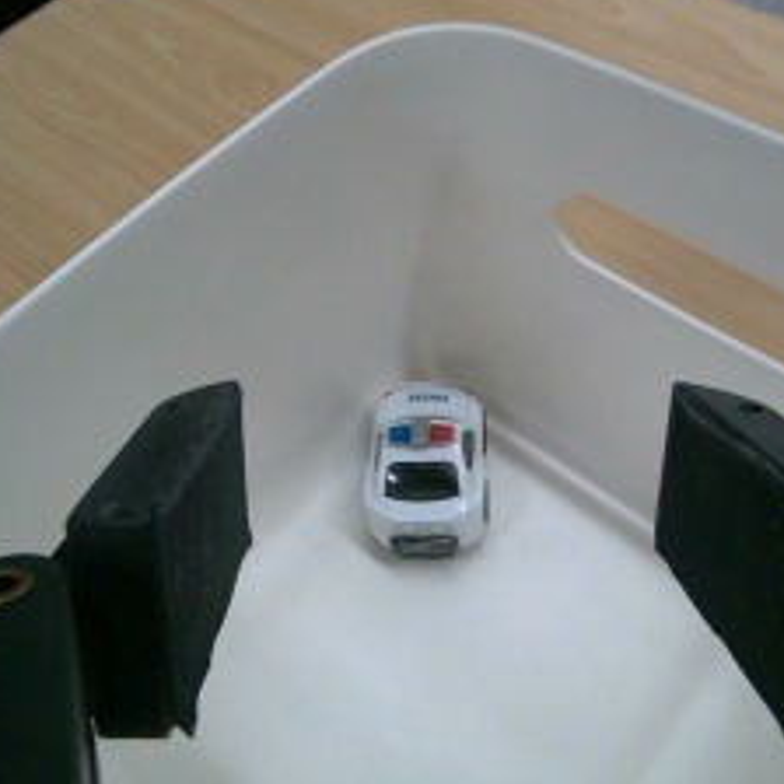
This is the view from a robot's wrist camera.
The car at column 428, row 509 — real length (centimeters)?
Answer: 6.0 centimeters.
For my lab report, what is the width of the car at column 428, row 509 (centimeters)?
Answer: 3.8 centimeters.
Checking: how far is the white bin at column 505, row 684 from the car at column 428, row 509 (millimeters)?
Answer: 61 millimeters.
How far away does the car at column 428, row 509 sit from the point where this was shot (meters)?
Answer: 0.245 meters.
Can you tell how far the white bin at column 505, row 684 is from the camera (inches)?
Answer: 9.6 inches.
